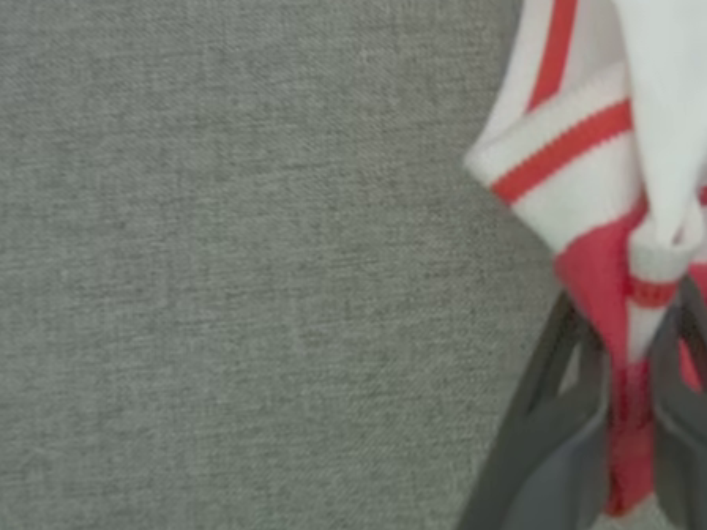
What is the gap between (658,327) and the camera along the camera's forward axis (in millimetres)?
89

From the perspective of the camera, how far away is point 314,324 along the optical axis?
0.160 meters

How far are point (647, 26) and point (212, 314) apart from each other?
3.99 inches

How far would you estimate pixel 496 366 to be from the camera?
15.0cm

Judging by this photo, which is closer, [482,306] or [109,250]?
[482,306]

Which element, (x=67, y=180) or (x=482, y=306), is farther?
(x=67, y=180)

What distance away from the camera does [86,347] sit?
0.171m

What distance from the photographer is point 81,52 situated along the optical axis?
7.17 inches

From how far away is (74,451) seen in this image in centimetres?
16.9

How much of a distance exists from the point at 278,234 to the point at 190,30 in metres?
0.049

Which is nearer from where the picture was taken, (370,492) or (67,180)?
(370,492)

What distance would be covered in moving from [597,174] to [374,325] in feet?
0.224

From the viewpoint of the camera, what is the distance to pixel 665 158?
3.82 inches

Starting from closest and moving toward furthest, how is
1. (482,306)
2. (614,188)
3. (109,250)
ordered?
(614,188), (482,306), (109,250)

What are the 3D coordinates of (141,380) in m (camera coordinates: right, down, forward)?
(-0.039, 0.022, 0.167)

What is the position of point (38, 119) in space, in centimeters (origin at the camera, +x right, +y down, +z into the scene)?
(-6.2, -3.0, 18.2)

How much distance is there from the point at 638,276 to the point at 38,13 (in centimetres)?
14.8

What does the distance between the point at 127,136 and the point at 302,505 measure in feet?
0.270

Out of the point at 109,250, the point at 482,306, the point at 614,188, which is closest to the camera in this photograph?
the point at 614,188

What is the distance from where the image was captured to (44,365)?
173mm

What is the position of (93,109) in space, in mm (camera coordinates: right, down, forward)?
(-51, -32, 179)

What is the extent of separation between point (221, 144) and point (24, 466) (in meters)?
0.072

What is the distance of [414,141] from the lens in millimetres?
160
